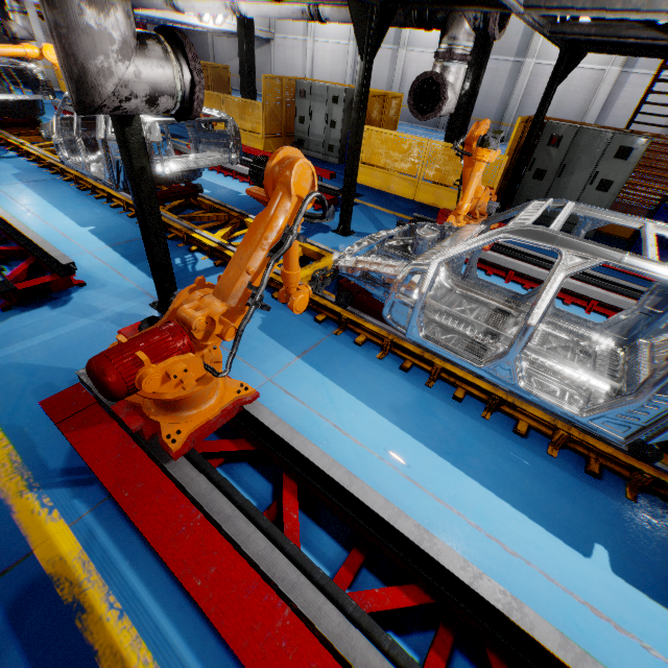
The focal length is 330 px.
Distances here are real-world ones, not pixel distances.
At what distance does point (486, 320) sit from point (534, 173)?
21.4ft

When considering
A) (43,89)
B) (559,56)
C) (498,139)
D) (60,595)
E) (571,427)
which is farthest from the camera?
(43,89)

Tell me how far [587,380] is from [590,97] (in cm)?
2226

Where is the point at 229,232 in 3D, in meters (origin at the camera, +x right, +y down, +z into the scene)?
(-1.91, -1.86, 6.09)

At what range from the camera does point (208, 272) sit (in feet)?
16.9

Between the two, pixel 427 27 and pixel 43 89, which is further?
pixel 43 89

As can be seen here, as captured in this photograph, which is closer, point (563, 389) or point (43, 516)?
point (43, 516)

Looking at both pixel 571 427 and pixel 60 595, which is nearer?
pixel 60 595

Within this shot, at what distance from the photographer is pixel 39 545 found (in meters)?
2.21

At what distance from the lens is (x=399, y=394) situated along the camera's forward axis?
3604mm

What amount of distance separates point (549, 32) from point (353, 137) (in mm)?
3445

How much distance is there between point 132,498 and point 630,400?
3.50 metres

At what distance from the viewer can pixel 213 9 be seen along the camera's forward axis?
673cm

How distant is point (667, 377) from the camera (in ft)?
7.63

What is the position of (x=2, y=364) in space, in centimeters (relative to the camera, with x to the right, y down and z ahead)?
(-332, 31, 335)

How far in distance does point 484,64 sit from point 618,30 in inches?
146

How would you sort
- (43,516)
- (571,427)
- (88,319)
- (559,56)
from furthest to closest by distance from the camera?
(559,56) > (88,319) > (571,427) > (43,516)

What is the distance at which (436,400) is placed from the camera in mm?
3592

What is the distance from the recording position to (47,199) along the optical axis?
666 centimetres

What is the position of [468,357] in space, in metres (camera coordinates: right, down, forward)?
(1.31, 0.23, 3.25)

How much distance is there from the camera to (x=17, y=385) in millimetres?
3172

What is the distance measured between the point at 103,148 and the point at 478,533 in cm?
752

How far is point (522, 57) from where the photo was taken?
18.6 meters
